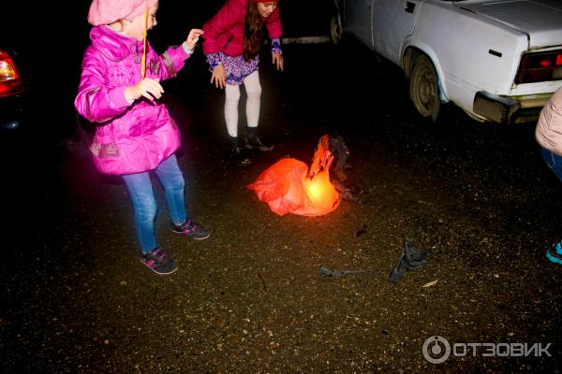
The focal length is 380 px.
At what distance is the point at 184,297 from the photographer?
2822 millimetres

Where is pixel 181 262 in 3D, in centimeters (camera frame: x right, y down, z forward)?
(-83, 62, 312)

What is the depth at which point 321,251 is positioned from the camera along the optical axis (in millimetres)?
3174

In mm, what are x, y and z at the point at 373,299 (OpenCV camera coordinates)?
(678, 829, 2764)

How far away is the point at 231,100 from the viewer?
12.5ft

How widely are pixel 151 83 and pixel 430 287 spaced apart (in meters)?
2.39

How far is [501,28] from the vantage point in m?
3.44

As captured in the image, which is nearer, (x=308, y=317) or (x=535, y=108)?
(x=308, y=317)

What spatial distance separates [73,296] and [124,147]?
4.49 feet

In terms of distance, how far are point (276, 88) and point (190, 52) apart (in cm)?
340

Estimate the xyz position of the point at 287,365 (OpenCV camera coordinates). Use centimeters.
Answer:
(4, 113, 238)

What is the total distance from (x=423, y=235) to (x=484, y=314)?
2.69 feet

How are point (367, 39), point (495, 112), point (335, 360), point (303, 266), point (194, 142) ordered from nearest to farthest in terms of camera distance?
1. point (335, 360)
2. point (303, 266)
3. point (495, 112)
4. point (194, 142)
5. point (367, 39)

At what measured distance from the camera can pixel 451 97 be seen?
424 cm

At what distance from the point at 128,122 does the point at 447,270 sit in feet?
8.39

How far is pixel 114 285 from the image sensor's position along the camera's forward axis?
293 cm

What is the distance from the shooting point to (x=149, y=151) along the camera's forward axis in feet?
7.84

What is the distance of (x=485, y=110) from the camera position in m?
3.71

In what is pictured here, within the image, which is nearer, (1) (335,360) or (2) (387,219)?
(1) (335,360)

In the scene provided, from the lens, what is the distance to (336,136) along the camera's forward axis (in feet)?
12.7

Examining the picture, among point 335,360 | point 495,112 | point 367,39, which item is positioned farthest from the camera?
point 367,39

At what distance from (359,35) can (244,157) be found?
3.18 m

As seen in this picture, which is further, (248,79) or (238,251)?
(248,79)
